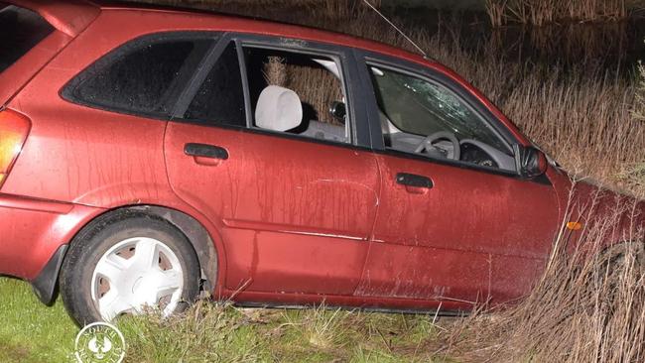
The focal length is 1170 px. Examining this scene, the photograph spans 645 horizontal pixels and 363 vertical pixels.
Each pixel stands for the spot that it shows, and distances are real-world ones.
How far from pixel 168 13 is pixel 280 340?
166cm

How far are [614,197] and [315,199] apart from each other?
1.98 m

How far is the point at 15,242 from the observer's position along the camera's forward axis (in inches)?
197

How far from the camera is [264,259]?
556cm

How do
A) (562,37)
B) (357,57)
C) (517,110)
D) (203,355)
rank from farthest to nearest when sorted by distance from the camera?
(562,37) → (517,110) → (357,57) → (203,355)

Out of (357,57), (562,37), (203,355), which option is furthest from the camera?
(562,37)

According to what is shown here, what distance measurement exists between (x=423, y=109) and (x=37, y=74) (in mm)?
2697

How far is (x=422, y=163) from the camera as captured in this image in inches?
235

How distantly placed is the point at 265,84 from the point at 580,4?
1685 cm

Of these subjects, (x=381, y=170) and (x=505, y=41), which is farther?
(x=505, y=41)

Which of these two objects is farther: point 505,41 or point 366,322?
point 505,41

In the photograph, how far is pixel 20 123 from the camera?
16.4ft

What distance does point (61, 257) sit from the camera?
16.7 ft

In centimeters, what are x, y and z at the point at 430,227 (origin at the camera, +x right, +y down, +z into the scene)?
(55, 24, 598)

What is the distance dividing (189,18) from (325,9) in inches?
705

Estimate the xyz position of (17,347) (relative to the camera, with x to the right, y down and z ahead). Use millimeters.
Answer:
(-1378, 750, 5293)

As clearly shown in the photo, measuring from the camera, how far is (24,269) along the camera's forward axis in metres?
5.07

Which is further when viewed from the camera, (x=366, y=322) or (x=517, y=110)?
(x=517, y=110)

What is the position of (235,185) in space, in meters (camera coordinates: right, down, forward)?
(-0.40, 0.02, 5.42)

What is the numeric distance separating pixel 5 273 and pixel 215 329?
947 mm

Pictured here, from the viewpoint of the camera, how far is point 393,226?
5867 millimetres

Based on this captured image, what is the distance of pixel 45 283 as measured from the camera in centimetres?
511

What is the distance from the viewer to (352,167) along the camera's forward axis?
5727mm
